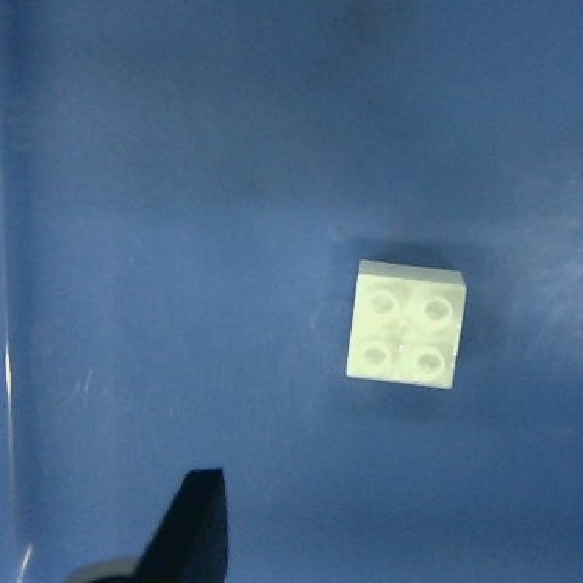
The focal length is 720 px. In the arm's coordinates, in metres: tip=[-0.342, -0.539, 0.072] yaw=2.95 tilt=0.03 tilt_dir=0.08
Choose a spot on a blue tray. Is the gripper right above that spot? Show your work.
Blue tray: pixel (186, 80)
Spot straight below the gripper: (425, 390)
Gap right in the image ≈ -0.071 m
Gap up in the image ≈ 0.094 m
Image right, in the arm's axes = (cos(yaw), sin(yaw)) = (cos(2.95), sin(2.95)) = (-0.982, 0.190)
Image up, in the arm's axes = (-sin(yaw), cos(yaw)) = (-0.190, -0.982)
Move = gap right · image right + gap up · image up = -0.071 · (-0.982, 0.190) + 0.094 · (-0.190, -0.982) = (0.052, -0.106) m
Target = tip + move = (-0.342, -0.539) + (0.052, -0.106) = (-0.290, -0.645) m
Distance to move = √(0.052² + (-0.106)²) = 0.118 m
Lined up (within 0.02 m)? 0.118 ≥ 0.02, so no
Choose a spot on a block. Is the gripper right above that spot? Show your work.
Block: pixel (408, 307)
Spot straight below the gripper: (425, 390)
Gap right in the image ≈ -0.005 m
Gap up in the image ≈ 0.027 m
Image right, in the arm's axes = (cos(yaw), sin(yaw)) = (cos(2.95), sin(2.95)) = (-0.982, 0.190)
Image up, in the arm's axes = (-sin(yaw), cos(yaw)) = (-0.190, -0.982)
Move = gap right · image right + gap up · image up = -0.005 · (-0.982, 0.190) + 0.027 · (-0.190, -0.982) = (0.000, -0.027) m
Target = tip + move = (-0.342, -0.539) + (0.000, -0.027) = (-0.342, -0.566) m
Distance to move = √(0.000² + (-0.027)²) = 0.027 m
Lined up (within 0.02 m)? 0.027 ≥ 0.02, so no
